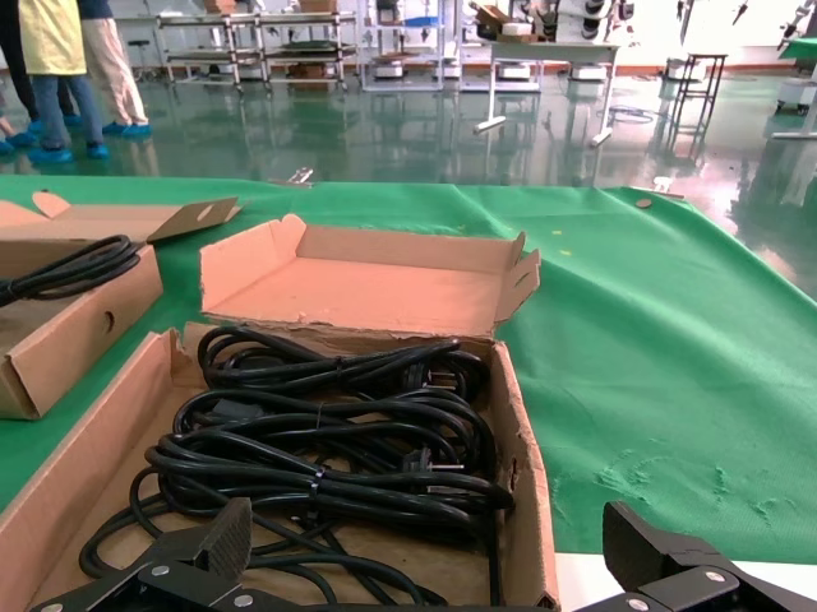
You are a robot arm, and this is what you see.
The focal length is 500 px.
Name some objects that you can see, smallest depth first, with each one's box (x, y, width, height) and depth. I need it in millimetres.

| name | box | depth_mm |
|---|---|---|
| black power cable | [80, 326, 433, 280] | 298 |
| brown cardboard box | [0, 193, 237, 225] | 338 |
| black power cable | [0, 235, 140, 72] | 399 |
| brown cardboard box | [0, 215, 558, 397] | 459 |
| black stool | [671, 54, 57, 71] | 3958 |
| metal shelf cart | [454, 0, 90, 93] | 4447 |
| metal shelf cart | [259, 11, 98, 80] | 4815 |
| metal shelf cart | [357, 0, 89, 92] | 4850 |
| metal shelf cart | [157, 14, 112, 78] | 4980 |
| brown cardboard box | [289, 64, 43, 28] | 5136 |

